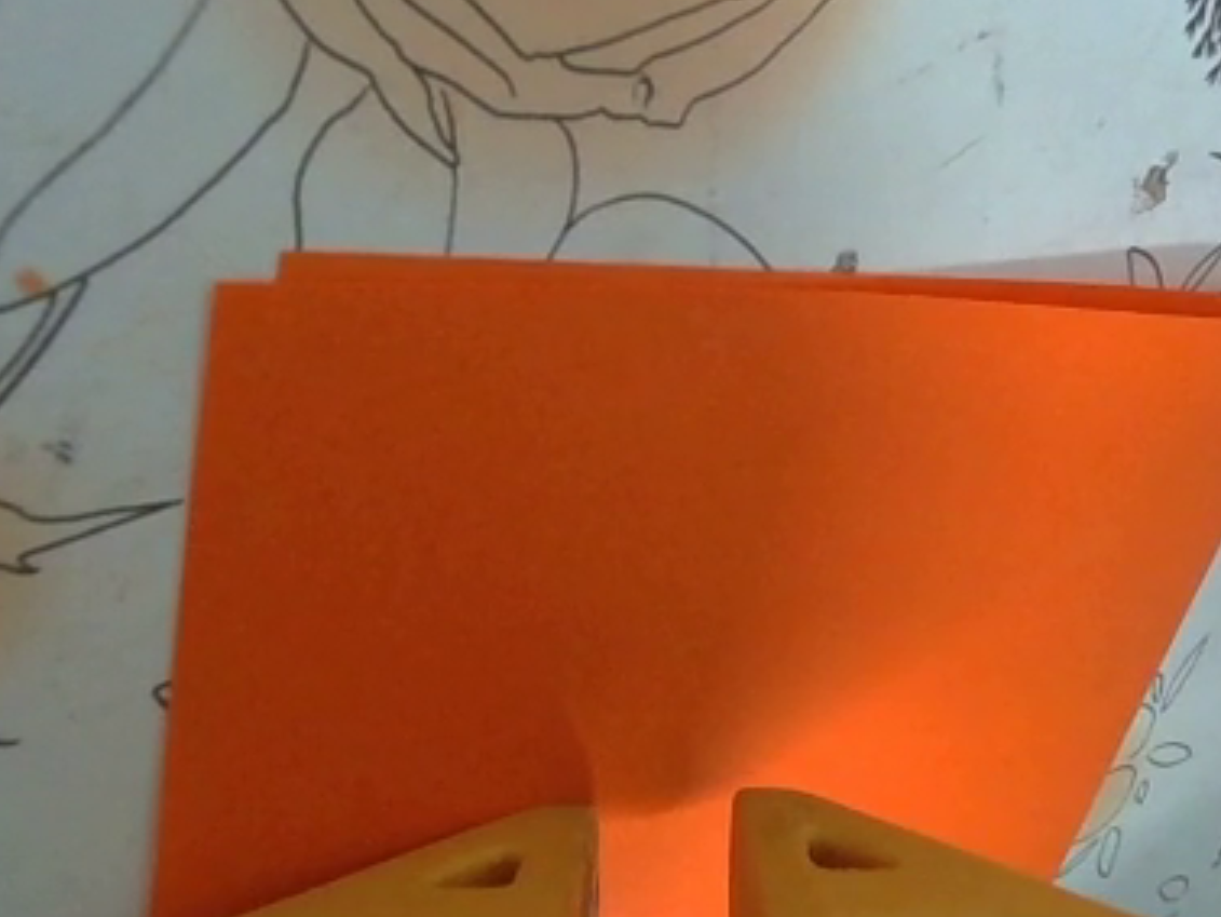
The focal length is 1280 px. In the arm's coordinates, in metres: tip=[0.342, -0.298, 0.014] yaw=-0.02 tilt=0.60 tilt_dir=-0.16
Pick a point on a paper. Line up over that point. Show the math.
Paper: at (717, 484)
Going straight down, the gripper lands at: (640, 830)
Error right in the picture: about 0.006 m
Error up in the picture: about 0.029 m
Picture right, in the arm's axes = (cos(yaw), sin(yaw)) = (cos(-0.02), sin(-0.02)) = (1.000, -0.020)
Picture up, in the arm's axes = (-sin(yaw), cos(yaw)) = (0.020, 1.000)
Move = error right * picture right + error up * picture up = 0.006 * (1.000, -0.020) + 0.029 * (0.020, 1.000) = (0.007, 0.029) m
New position = tip + move = (0.342, -0.298) + (0.007, 0.029) = (0.349, -0.269) m
Distance to move = sqrt(0.007^2 + 0.029^2) = 0.030 m
Already lined up (within 0.02 m)? 0.030 >= 0.02, so no
